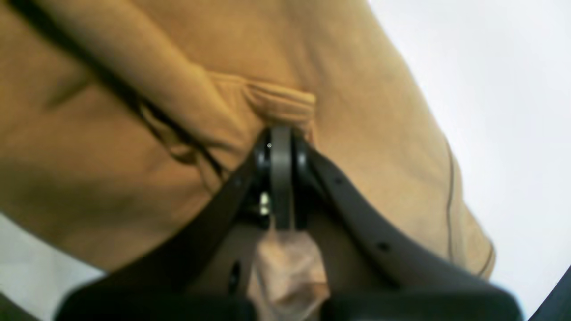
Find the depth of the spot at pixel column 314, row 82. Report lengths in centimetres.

13.6

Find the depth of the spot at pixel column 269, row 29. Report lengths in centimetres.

12.5

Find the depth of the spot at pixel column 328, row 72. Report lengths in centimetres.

13.6

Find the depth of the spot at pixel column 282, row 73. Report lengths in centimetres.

13.0

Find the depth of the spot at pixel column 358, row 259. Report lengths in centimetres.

6.2

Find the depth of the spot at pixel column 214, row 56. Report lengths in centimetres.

12.2

